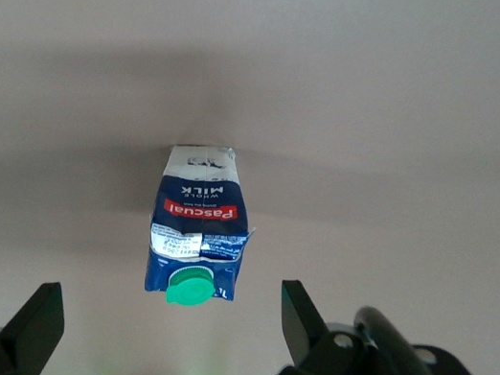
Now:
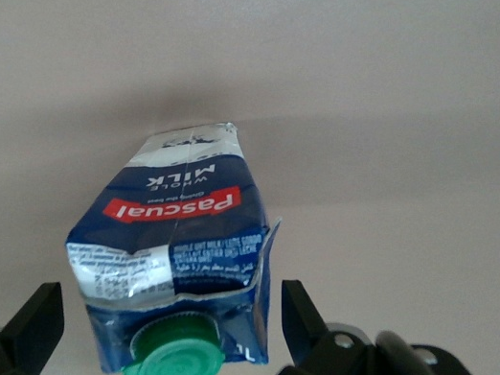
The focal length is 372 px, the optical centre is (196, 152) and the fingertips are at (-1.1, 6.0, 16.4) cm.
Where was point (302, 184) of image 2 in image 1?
[270, 200]
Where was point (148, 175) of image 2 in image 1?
[181, 184]
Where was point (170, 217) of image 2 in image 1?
[198, 216]
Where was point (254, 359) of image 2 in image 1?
[226, 297]
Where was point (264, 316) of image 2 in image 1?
[236, 276]
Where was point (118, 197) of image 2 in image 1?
[167, 198]
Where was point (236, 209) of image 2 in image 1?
[234, 220]
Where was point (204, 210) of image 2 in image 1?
[216, 216]
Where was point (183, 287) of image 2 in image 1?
[203, 254]
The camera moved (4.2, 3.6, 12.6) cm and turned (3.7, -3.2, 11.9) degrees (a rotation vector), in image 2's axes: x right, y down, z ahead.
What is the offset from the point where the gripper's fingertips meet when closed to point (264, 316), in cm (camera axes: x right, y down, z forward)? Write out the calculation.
Same point in image 1: (236, 276)
Lens distortion: small
Corrected for the turn = (236, 276) rotated by (-3.7, 3.2, -11.9) degrees = (286, 291)
Shift in y = 291 - 316 = -25 px
Pixels from centre = 291 - 152 = 139 px
Depth = (focal length * move down - pixels from centre * move ahead) / shift = (372 * 3.6 - 139 * 12.6) / (-25) = (1339.2 - 1751.4) / (-25) = -412.2 / (-25) = 16.5 cm
Right of the camera = (x - centre x) * depth / focal length = (264 - 196) * 16.5 / 372 = 3.0 cm
Down from the camera = (y - centre y) * depth / focal length = (316 - 152) * 16.5 / 372 = 7.3 cm
Offset = (right, down, depth) - fingertips = (3.0, 7.3, 16.5) - (-1.1, 6.0, 16.4) = (4.1, 1.3, 0.1) cm
Between the fingers? maybe
